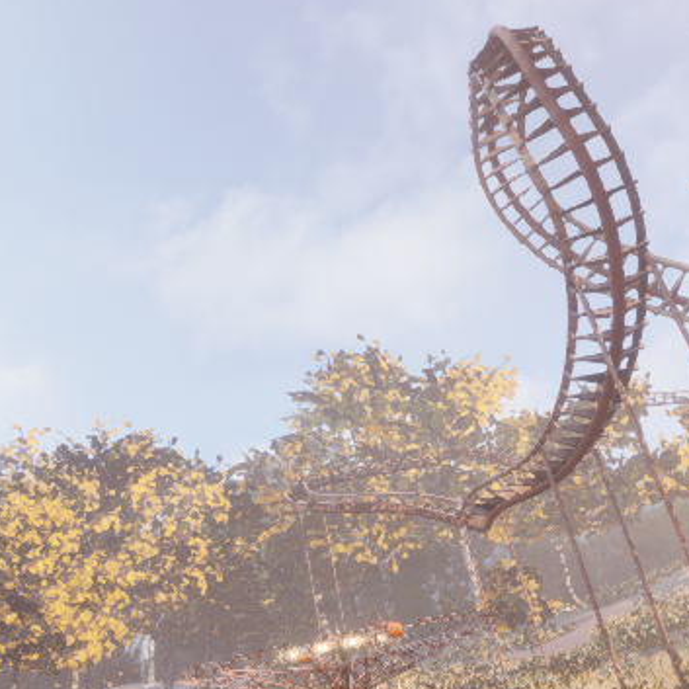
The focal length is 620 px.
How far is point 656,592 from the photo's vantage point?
59138 millimetres

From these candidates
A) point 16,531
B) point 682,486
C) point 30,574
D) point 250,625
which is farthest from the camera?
point 250,625

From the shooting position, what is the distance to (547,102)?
1810 cm

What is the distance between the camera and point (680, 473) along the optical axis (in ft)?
187

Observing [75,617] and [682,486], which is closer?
[75,617]

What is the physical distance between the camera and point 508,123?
750 inches

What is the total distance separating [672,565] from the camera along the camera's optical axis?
66987mm

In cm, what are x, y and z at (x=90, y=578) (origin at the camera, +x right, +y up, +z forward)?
(-1878, -1750, 4422)

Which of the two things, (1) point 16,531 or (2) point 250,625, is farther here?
(2) point 250,625

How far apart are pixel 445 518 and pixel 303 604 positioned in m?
47.3

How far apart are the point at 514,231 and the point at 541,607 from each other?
29.5m

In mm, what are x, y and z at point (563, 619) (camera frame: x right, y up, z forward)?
(23832, -30406, 66584)

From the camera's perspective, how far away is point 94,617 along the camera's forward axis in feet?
146

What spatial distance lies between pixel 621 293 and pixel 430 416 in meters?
55.7

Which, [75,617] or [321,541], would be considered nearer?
[75,617]

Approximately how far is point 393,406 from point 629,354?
193 ft

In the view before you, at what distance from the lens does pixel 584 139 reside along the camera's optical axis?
1797 centimetres

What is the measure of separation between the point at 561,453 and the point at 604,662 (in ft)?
65.1

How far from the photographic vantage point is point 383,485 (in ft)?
234

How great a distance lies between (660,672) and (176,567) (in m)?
44.6

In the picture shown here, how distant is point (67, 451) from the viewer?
219 ft

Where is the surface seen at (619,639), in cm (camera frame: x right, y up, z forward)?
(1796, -1947, 3985)

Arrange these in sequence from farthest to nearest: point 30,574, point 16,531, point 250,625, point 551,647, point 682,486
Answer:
point 250,625, point 682,486, point 551,647, point 30,574, point 16,531
